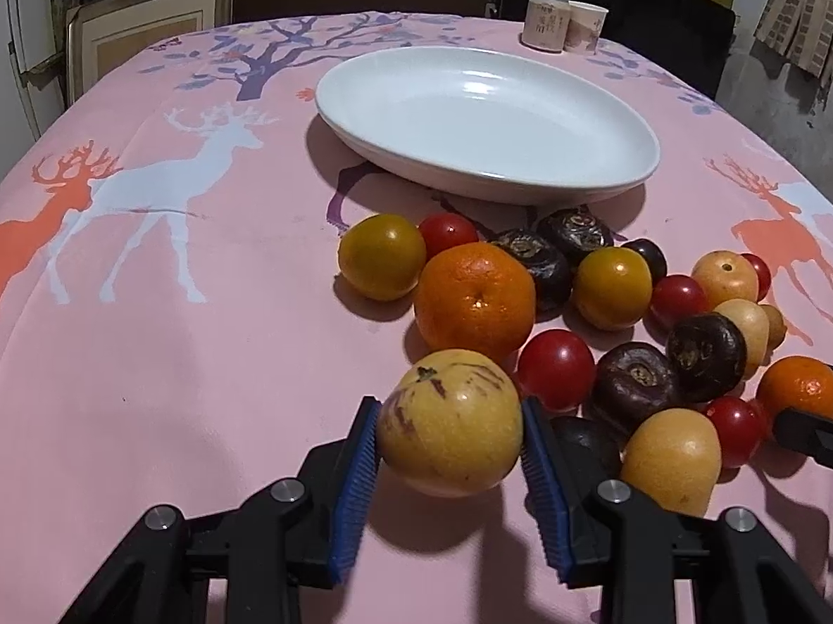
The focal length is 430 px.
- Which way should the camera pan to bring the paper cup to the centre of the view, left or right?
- Right
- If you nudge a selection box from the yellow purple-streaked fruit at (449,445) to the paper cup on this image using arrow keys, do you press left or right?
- Right
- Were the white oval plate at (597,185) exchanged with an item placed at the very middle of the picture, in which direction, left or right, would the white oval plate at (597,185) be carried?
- Left
